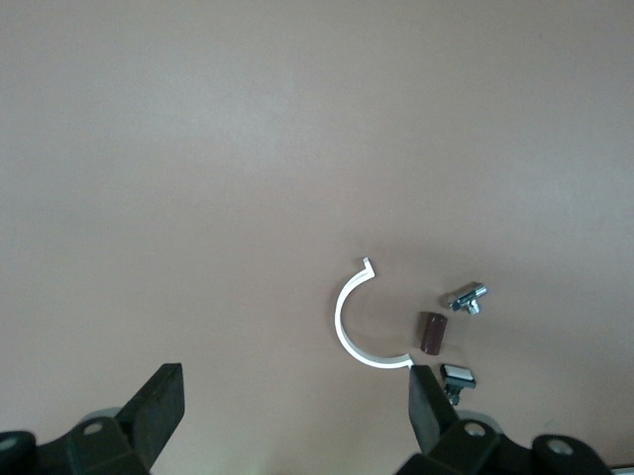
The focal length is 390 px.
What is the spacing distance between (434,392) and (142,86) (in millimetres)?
631

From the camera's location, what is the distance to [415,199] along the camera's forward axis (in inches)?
23.13

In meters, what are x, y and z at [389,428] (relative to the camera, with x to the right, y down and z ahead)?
(0.119, 0.320, 0.652)

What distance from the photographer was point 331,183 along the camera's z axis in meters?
0.593

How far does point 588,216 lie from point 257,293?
1.725 ft

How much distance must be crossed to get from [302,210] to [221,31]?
293 mm

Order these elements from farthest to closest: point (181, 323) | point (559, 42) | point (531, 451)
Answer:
1. point (181, 323)
2. point (559, 42)
3. point (531, 451)

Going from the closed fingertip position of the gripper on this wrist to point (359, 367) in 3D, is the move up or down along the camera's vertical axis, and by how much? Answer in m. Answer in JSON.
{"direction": "down", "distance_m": 0.147}

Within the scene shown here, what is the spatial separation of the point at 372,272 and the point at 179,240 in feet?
1.035

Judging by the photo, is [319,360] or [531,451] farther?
[319,360]

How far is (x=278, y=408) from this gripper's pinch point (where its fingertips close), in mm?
548

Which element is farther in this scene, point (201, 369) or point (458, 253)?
point (201, 369)

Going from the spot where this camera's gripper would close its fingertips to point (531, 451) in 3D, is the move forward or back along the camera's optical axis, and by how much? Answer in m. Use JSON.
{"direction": "back", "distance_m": 0.064}

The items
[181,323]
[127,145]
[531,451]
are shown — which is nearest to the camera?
[531,451]

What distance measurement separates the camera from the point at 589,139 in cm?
55.5

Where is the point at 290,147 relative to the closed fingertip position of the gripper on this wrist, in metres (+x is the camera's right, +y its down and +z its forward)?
(-0.035, -0.206, 0.424)

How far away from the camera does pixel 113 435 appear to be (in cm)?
10.3

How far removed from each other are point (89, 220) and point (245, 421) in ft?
1.417

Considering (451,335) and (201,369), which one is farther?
(201,369)

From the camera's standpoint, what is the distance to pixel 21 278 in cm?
65.6

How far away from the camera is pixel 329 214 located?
0.601 meters

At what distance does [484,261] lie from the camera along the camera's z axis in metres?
0.595

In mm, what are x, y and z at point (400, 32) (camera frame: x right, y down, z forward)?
(116, -303, 550)

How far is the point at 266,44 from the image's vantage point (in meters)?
0.567

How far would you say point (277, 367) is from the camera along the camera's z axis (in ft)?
2.127

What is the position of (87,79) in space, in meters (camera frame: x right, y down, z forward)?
(-0.363, -0.253, 0.593)

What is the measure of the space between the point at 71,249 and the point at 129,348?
194mm
